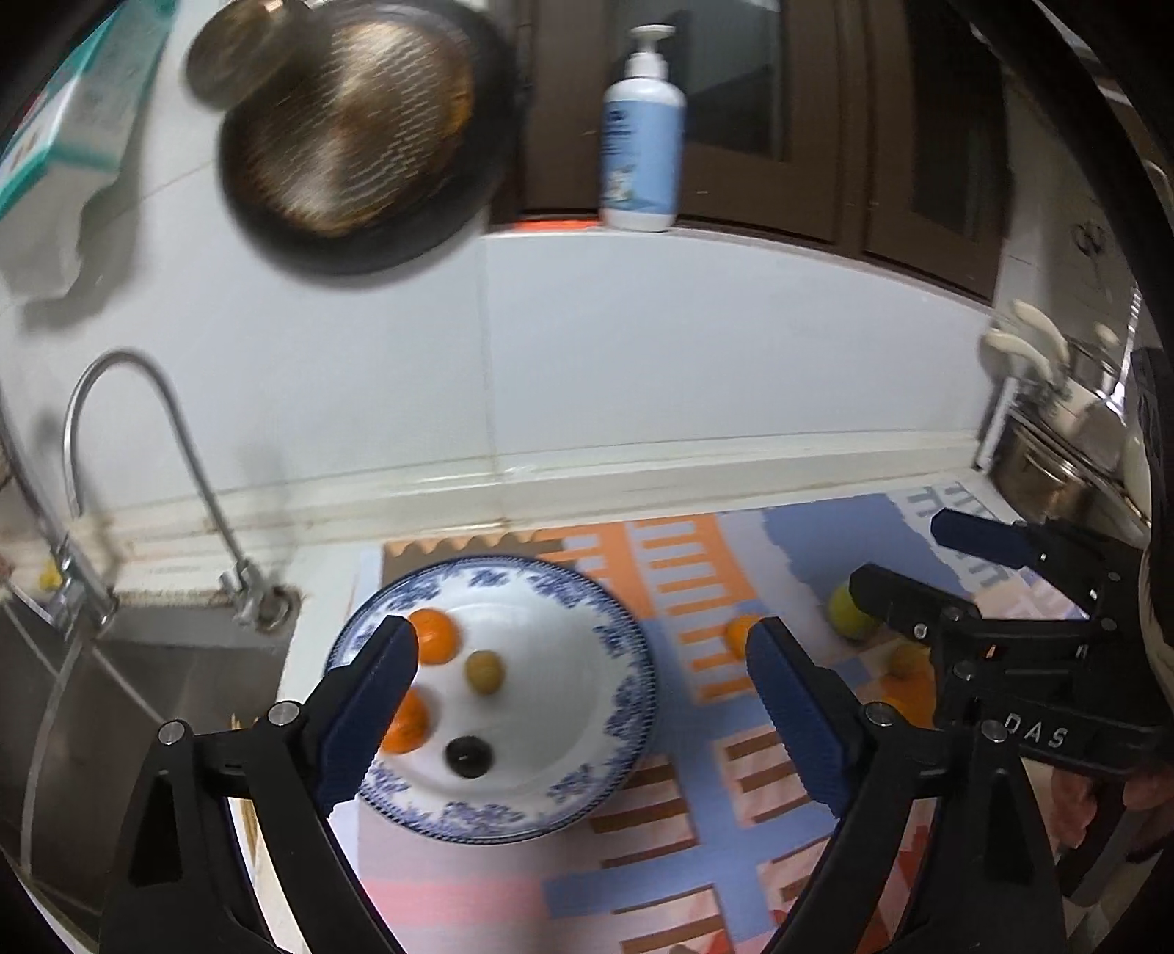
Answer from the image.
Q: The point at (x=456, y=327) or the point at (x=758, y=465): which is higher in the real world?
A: The point at (x=456, y=327) is higher.
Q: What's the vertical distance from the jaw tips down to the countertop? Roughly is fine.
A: I'd estimate 150 millimetres.
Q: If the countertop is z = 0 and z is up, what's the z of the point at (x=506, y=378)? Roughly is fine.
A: Its height is 128 millimetres.
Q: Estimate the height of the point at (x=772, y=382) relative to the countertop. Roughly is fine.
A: Its height is 114 millimetres.
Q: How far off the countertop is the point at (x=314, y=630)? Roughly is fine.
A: Its height is 0 millimetres.
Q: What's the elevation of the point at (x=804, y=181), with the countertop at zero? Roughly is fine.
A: Its height is 320 millimetres.
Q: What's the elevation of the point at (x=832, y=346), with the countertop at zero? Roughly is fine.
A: Its height is 155 millimetres.
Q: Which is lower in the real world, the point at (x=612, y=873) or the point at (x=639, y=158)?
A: It's the point at (x=612, y=873).
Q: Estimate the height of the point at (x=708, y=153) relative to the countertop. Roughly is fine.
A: It's 325 millimetres up.
